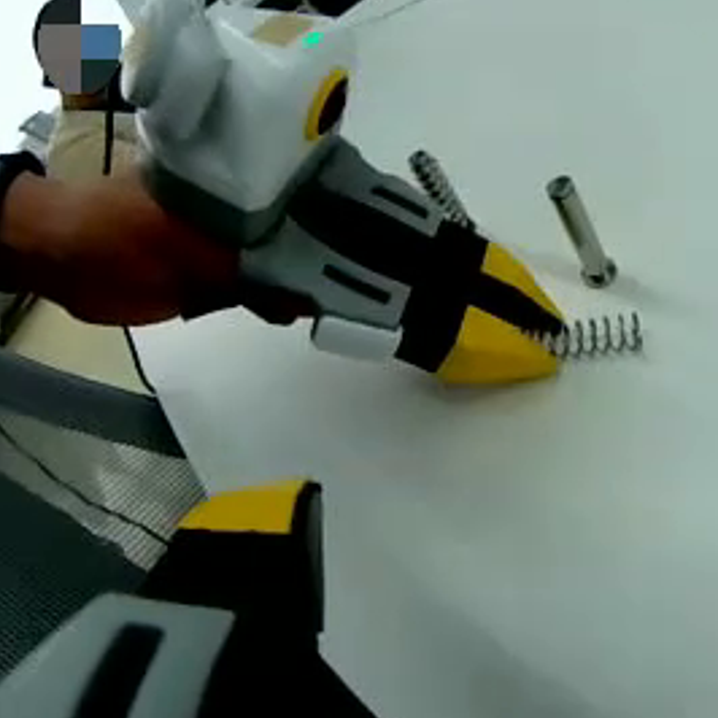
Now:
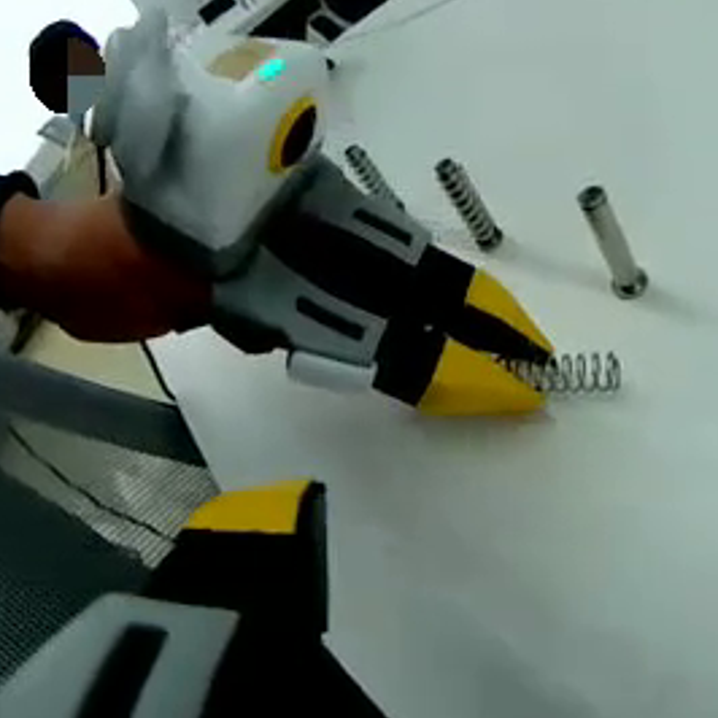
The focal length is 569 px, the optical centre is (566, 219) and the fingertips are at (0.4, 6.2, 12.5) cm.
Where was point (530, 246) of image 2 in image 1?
[501, 235]
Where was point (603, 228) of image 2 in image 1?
[572, 217]
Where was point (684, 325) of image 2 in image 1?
[664, 315]
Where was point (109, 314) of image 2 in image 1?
[118, 291]
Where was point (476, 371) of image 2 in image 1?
[496, 336]
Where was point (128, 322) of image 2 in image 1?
[136, 300]
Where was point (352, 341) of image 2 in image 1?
[379, 305]
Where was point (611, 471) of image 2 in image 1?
[611, 457]
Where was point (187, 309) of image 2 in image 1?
[207, 282]
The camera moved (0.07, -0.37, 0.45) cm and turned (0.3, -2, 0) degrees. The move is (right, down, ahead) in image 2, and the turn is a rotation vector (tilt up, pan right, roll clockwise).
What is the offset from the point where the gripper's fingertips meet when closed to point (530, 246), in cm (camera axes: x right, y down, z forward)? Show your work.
In image 1: (501, 235)
Lens distortion: small
With the camera's turn undone = (501, 235) rotated by (-0.3, 2, 0) degrees = (521, 238)
Shift in x = 521 − 530 = -9 px, too small to triangulate
Depth by eye ≈ 30.8 cm
Right of the camera = (x − centre x) × depth ÷ focal length = (530 − 566) × 30.8 ÷ 569 = -1.9 cm
Down from the camera = (y − centre y) × depth ÷ focal length = (246 − 219) × 30.8 ÷ 569 = 1.5 cm
From the fingertips = (right, down, depth) − fingertips = (-1.9, 1.5, 30.8) − (0.4, 6.2, 12.5) = (-2.3, -4.7, 18.3) cm
Between the fingers? no
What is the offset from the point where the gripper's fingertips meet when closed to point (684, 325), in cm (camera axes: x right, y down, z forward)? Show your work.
In image 1: (664, 315)
Lens distortion: small
With the camera's turn undone = (664, 315) rotated by (-0.3, 2, 0) degrees = (685, 319)
Shift in y = 319 − 325 = -6 px, too small to triangulate
Depth by eye ≈ 23.7 cm
Right of the camera = (x − centre x) × depth ÷ focal length = (684 − 566) × 23.7 ÷ 569 = 4.9 cm
Down from the camera = (y − centre y) × depth ÷ focal length = (325 − 219) × 23.7 ÷ 569 = 4.4 cm
From the fingertips = (right, down, depth) − fingertips = (4.9, 4.4, 23.7) − (0.4, 6.2, 12.5) = (4.5, -1.8, 11.2) cm
Between the fingers? no
